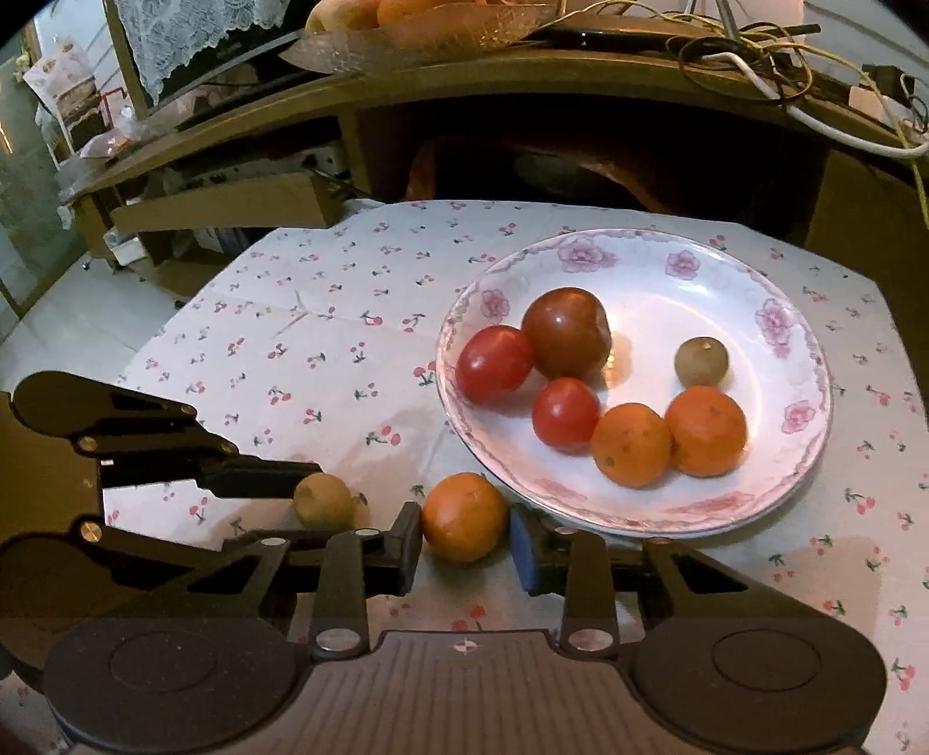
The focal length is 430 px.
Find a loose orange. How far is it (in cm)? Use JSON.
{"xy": [463, 516], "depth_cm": 13.2}
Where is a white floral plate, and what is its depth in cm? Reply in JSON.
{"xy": [813, 371], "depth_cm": 14.6}
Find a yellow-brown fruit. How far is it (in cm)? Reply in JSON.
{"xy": [323, 499], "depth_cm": 16.1}
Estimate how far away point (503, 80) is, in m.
0.237
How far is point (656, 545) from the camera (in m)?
0.084
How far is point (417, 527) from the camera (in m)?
0.125
